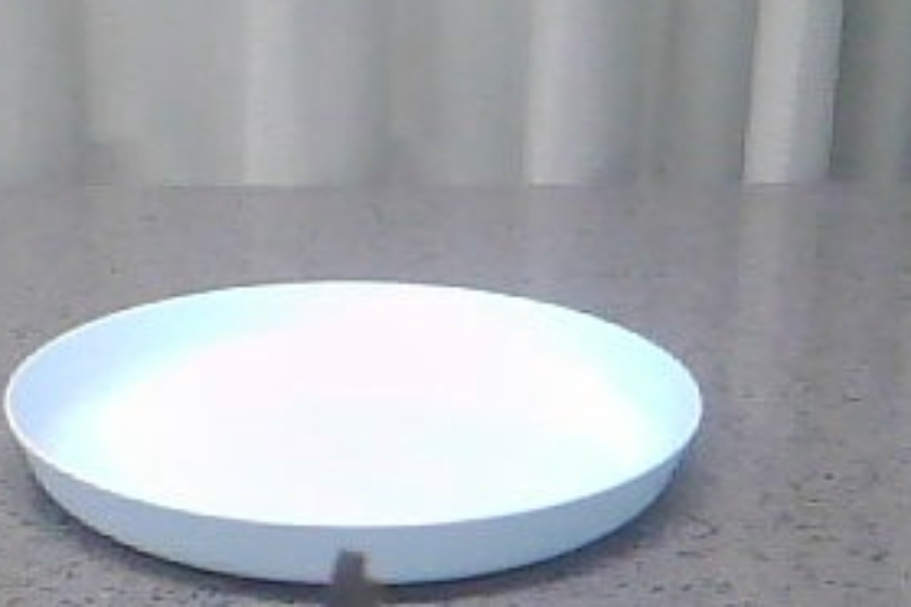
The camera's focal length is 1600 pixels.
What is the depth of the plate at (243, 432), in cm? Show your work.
Actual size ≈ 17.5 cm
Edge pixels: (14, 432), (693, 432)
Size in the image = 693 - 14 = 679 px
Depth = focal length * actual size / size in the image = 1600 * 17.5 / 679 = 41.2 cm
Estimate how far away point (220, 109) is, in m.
0.757
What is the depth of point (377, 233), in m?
0.674
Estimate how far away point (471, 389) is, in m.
0.483
